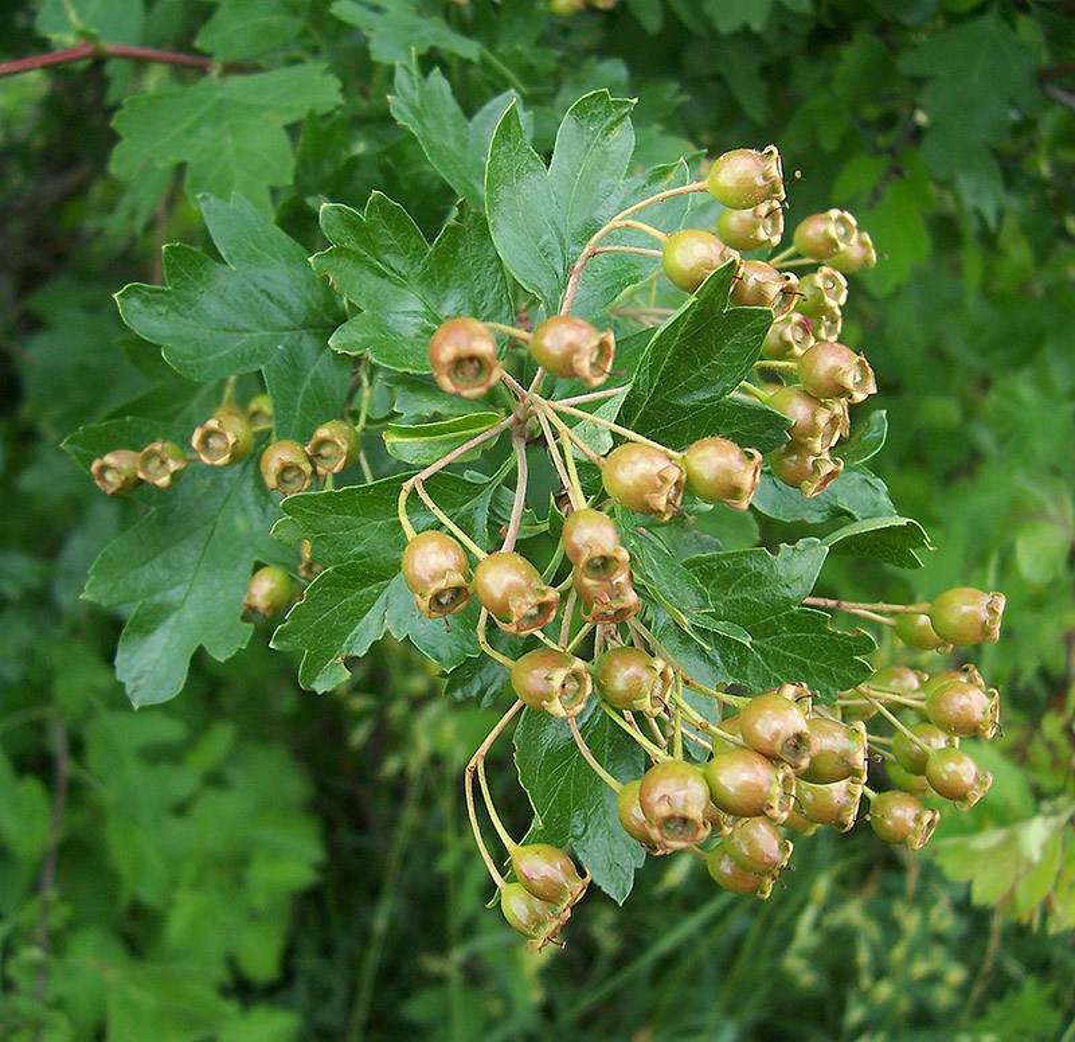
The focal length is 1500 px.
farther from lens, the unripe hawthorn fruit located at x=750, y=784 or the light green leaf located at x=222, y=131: the light green leaf
